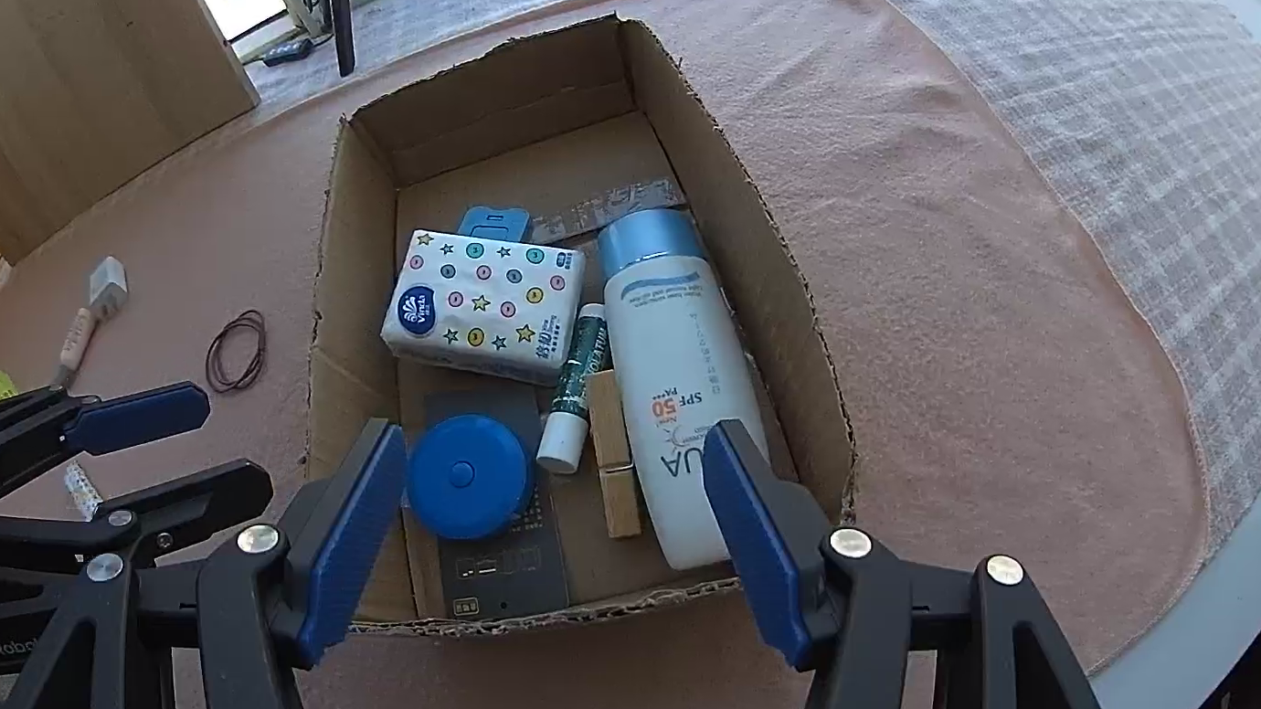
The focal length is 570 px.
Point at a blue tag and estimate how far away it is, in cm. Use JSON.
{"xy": [414, 310], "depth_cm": 22.2}
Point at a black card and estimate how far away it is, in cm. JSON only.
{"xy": [511, 574], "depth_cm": 19.1}
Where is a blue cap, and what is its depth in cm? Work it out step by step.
Position in the image: (642, 236)
Edges: (598, 251), (693, 229)
Apparent size = sqrt((693 - 598)^2 + (251 - 229)^2) = 98 px
Physical size: about 4.1 cm
Depth = focal length * physical size / apparent size = 570 * 4.1 / 98 = 23.8 cm
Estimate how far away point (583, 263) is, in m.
0.236
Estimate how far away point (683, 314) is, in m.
0.201
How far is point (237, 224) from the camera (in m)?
0.380
